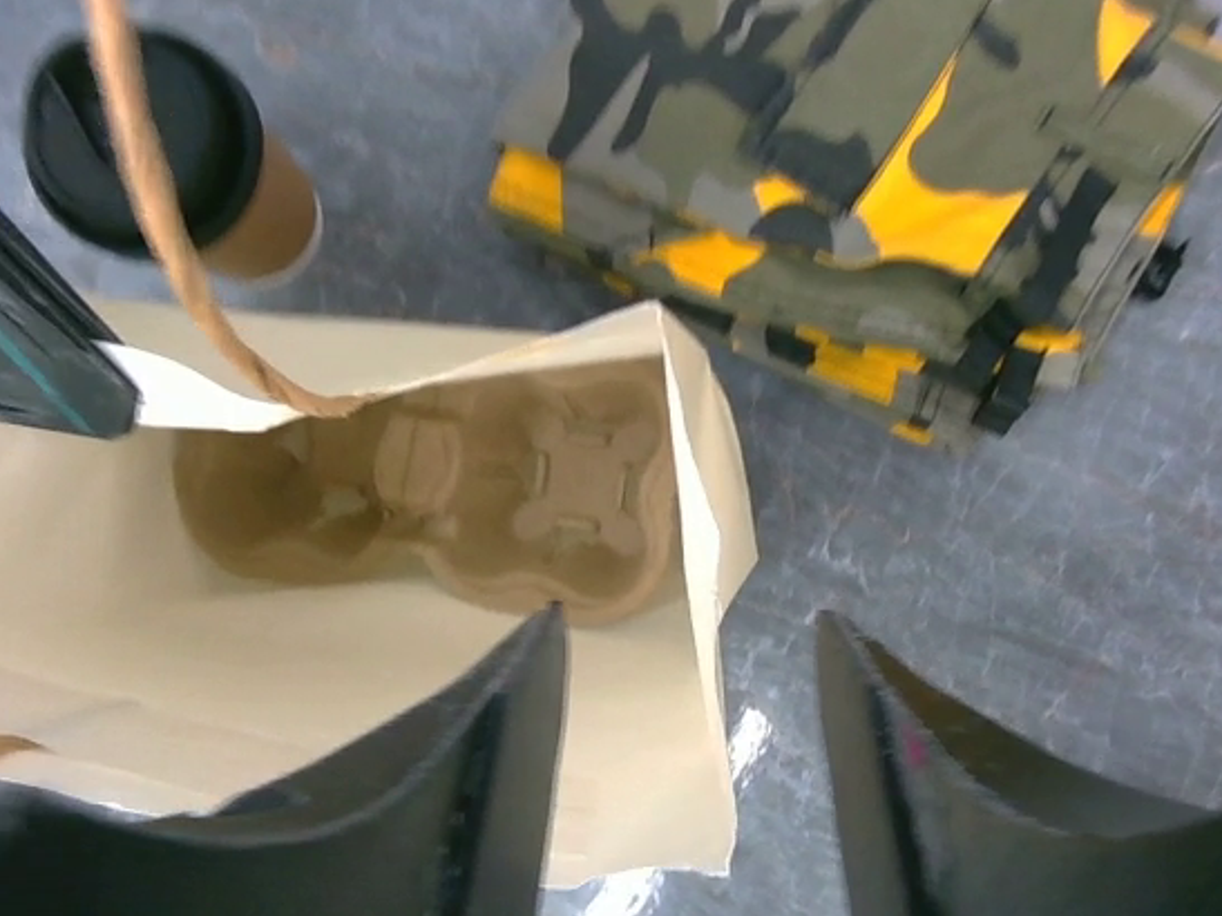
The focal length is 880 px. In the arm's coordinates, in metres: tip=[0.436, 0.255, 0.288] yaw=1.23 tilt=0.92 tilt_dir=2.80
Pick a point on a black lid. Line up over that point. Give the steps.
Black lid: at (202, 106)
Spot straight below the gripper: (695, 587)
Error right in the picture ≈ -0.184 m
Error up in the picture ≈ 0.184 m
Picture right, in the arm's axes = (cos(yaw), sin(yaw)) = (cos(1.23), sin(1.23)) = (0.334, 0.942)
Picture up, in the arm's axes = (-sin(yaw), cos(yaw)) = (-0.942, 0.334)
Move = error right × picture right + error up × picture up = -0.184 × (0.334, 0.942) + 0.184 × (-0.942, 0.334) = (-0.235, -0.112) m
Target = tip + move = (0.436, 0.255) + (-0.235, -0.112) = (0.201, 0.143) m
Distance to move = √((-0.235)² + (-0.112)²) = 0.260 m
Lined up to begin with (within 0.02 m)? 0.260 ≥ 0.02, so no
